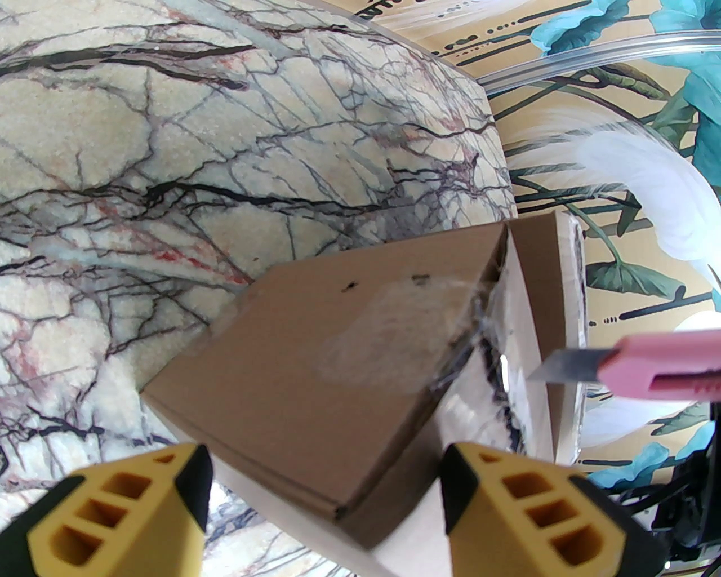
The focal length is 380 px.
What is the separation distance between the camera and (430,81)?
1.556 feet

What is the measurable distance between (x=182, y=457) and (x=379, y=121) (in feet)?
1.21

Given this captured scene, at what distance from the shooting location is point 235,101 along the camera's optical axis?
0.824 feet

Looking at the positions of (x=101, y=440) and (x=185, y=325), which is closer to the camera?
(x=101, y=440)

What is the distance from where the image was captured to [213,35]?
0.783 ft

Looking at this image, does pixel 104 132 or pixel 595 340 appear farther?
pixel 595 340

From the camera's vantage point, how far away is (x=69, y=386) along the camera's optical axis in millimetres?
160

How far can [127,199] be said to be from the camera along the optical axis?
19.4 cm

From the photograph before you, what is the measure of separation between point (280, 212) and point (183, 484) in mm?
222

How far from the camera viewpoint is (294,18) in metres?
0.30

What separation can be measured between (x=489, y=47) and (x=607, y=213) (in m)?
0.39

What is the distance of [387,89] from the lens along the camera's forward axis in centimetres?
39.0

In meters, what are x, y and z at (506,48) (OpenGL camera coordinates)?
(0.325, 0.414, -0.522)

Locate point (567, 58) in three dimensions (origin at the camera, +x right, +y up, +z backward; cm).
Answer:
(47.8, 43.4, -51.9)

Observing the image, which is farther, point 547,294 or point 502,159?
point 502,159

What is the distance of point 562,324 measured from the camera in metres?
0.24

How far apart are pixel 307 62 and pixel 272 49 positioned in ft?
0.13
